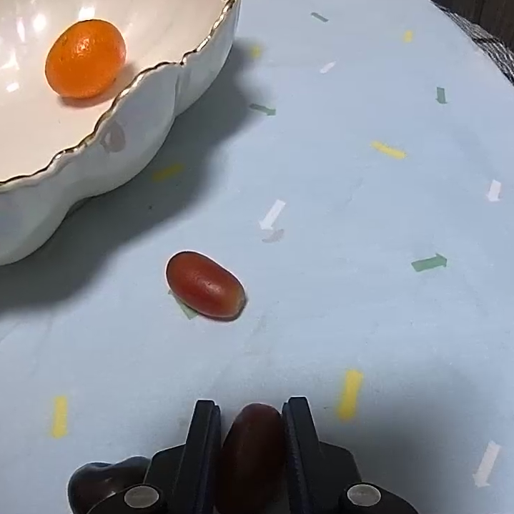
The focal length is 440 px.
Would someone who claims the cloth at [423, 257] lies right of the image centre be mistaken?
no
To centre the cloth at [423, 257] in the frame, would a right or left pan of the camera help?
right
